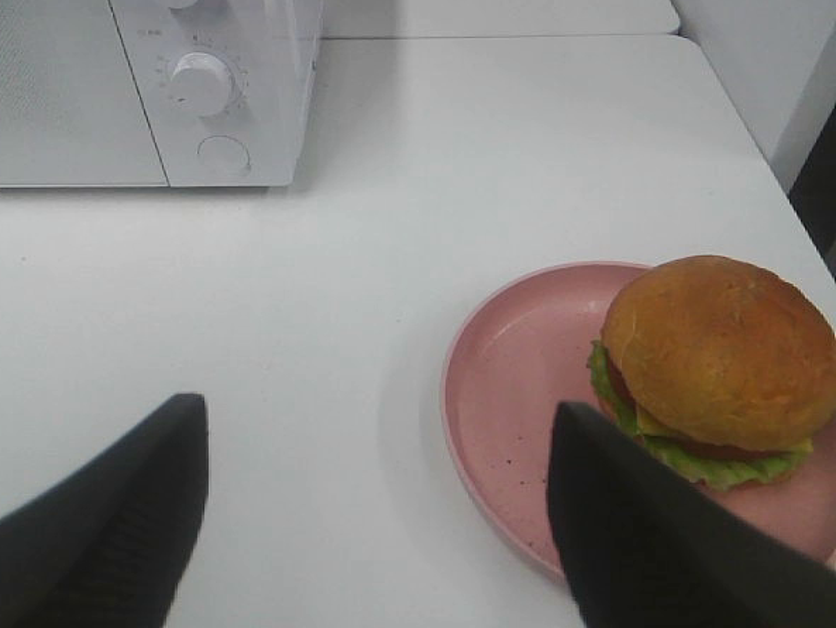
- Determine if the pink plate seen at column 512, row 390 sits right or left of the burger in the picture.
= left
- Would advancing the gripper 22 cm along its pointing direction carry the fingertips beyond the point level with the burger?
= yes
